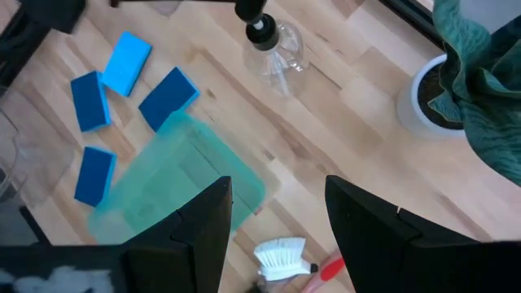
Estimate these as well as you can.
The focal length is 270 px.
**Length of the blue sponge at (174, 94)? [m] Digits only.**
0.107

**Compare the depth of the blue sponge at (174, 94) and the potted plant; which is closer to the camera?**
potted plant

